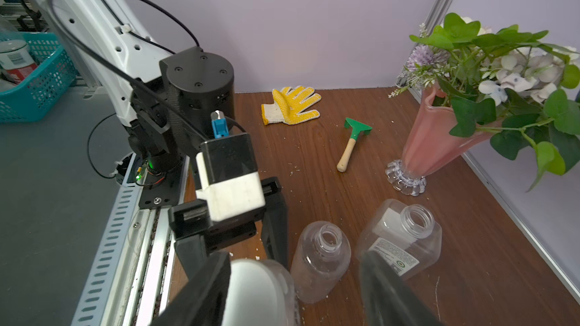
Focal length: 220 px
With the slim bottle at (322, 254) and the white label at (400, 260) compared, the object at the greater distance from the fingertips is the white label.
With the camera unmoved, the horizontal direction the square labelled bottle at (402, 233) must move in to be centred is left.
